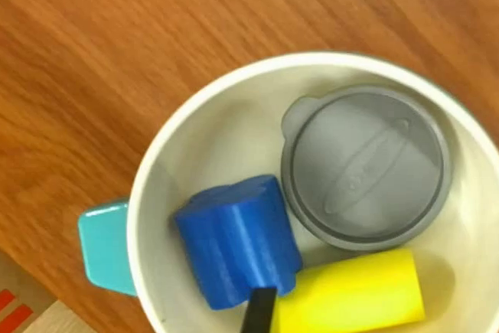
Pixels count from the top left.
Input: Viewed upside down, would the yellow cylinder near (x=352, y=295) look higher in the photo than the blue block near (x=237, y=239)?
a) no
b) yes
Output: b
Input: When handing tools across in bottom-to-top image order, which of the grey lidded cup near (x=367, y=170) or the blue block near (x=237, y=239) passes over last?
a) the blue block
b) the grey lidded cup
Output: b
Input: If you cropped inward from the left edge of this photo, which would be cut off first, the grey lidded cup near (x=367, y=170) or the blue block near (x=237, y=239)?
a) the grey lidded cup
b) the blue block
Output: b
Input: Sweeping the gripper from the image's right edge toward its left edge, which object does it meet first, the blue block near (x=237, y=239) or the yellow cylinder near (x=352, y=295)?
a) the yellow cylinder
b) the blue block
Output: a
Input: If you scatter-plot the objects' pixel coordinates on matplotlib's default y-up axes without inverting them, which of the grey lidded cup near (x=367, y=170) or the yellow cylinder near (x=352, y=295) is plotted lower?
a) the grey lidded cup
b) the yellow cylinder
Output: a
